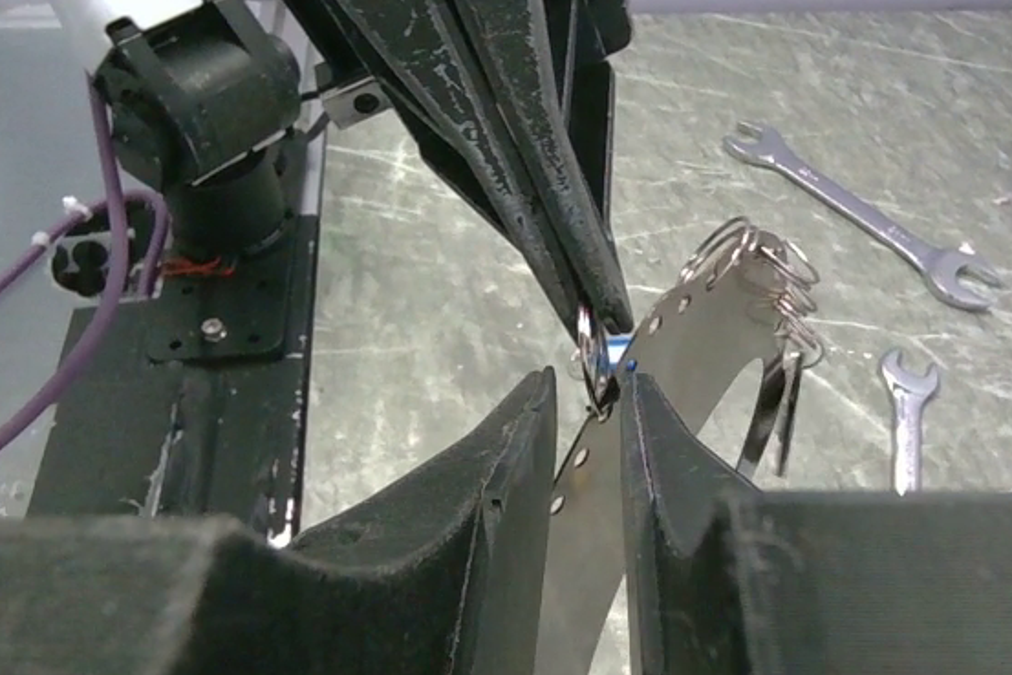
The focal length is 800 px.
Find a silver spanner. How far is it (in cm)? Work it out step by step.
Pixel: (753, 145)
Edges: (733, 136), (957, 277)
Apparent span = √((957 − 733)² + (277 − 136)²) = 265 px
Actual span ≈ 19.4 cm
Depth = focal length × actual span ÷ apparent span = 800 × 19.4 ÷ 265 = 58.6 cm
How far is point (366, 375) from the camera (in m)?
0.438
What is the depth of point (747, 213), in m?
0.557
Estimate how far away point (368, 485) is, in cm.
39.5
